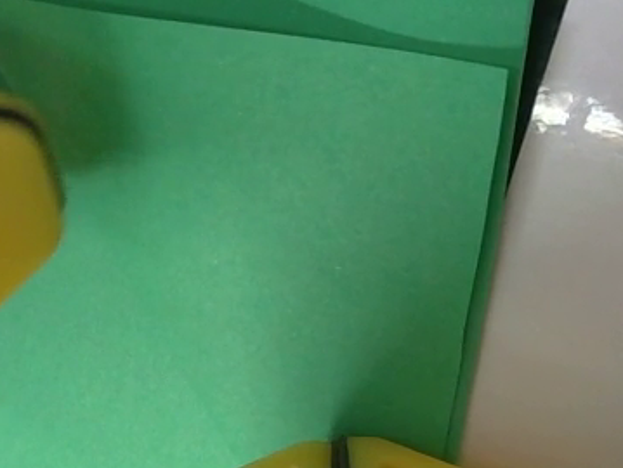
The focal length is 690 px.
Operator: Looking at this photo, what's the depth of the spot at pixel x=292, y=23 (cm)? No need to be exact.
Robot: Maybe 8 cm.
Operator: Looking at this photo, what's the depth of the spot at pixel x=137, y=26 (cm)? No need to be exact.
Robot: Maybe 10 cm.
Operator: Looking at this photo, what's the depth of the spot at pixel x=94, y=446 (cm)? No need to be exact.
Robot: Maybe 12 cm.
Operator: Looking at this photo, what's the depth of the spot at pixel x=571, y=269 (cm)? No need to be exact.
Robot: Maybe 7 cm.
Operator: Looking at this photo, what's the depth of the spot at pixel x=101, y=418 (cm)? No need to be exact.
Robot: Maybe 12 cm.
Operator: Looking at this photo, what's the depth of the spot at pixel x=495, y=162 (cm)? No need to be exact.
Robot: Maybe 8 cm.
